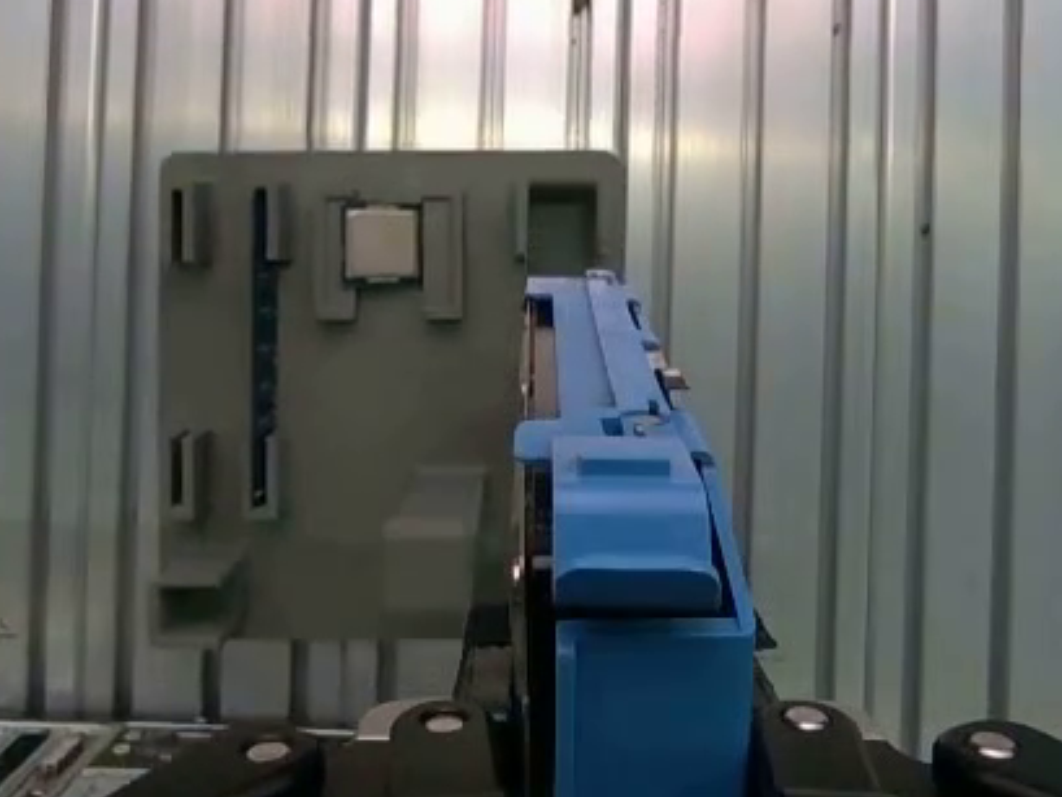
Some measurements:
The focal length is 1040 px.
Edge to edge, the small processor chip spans thirty-three millimetres.
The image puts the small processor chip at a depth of four hundred fifty-four millimetres.
